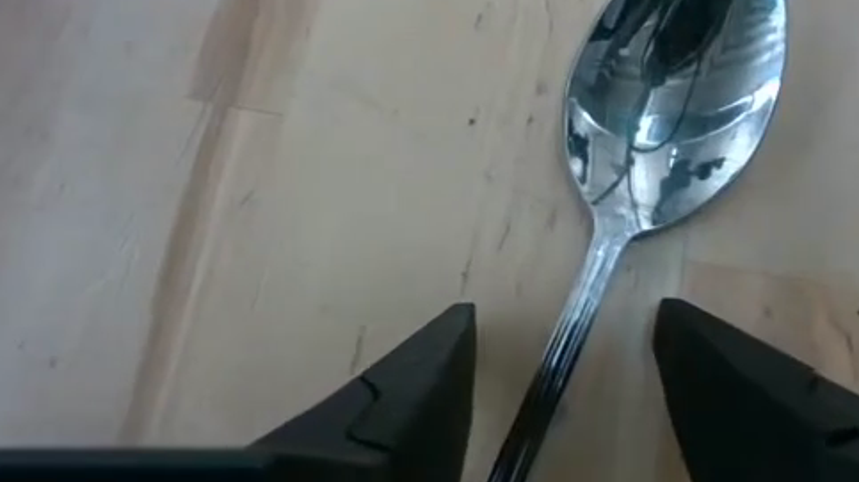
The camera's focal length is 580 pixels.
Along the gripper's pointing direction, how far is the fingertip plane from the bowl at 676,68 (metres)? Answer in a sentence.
Along the gripper's pointing direction, the bowl at 676,68 lies ahead of the fingertips by 0.013 metres.
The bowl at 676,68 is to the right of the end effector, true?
Yes
